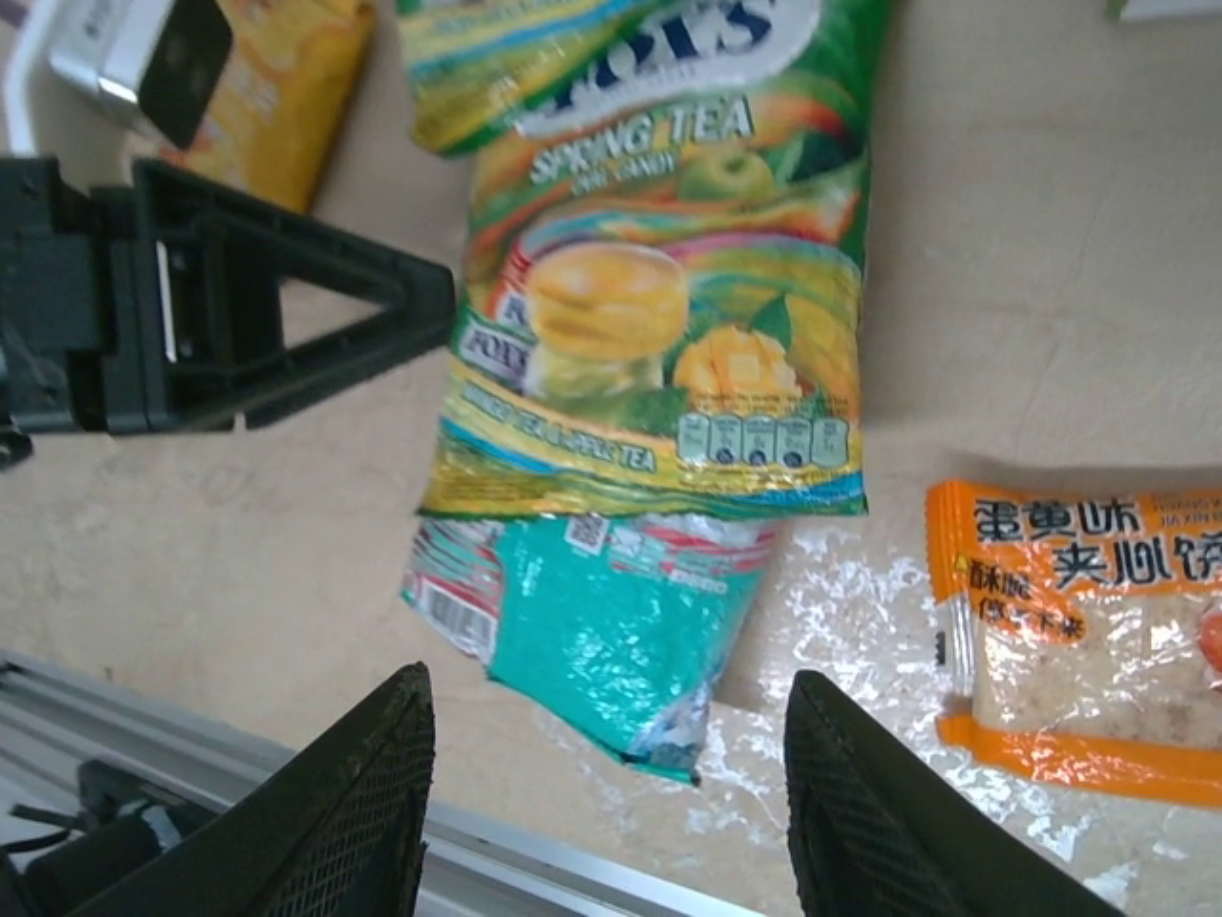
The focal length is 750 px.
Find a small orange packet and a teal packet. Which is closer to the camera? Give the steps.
Small orange packet: at (1089, 631), depth ≈ 17.7 cm
Teal packet: at (611, 631), depth ≈ 22.3 cm
Comparison: 17.7 < 22.3
Closer: small orange packet
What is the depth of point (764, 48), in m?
0.189
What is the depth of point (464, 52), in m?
0.232
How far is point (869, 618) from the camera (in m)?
0.219
